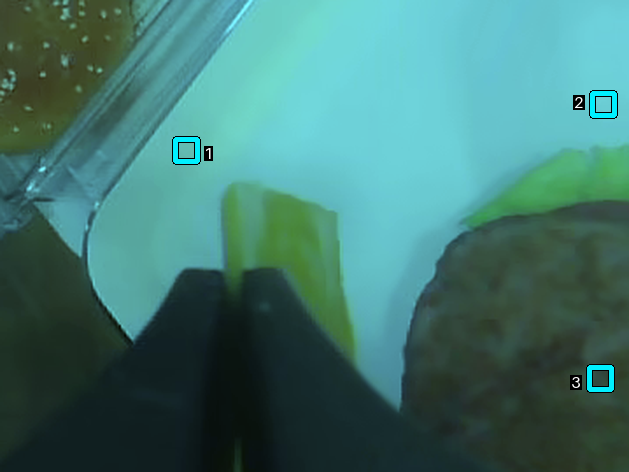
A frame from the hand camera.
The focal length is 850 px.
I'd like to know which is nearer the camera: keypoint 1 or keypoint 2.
keypoint 2

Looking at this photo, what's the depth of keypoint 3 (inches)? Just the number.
8.3

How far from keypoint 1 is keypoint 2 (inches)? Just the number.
5.6

